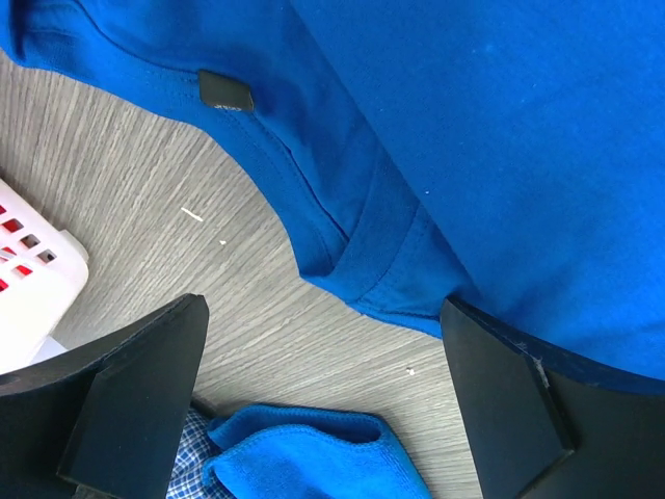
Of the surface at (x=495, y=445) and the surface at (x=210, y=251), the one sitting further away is the surface at (x=210, y=251).
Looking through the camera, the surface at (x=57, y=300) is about 204 millimetres away.
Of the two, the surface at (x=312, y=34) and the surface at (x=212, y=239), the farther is the surface at (x=212, y=239).
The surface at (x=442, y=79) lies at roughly 100 millimetres from the camera.
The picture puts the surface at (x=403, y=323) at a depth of 157 millimetres.
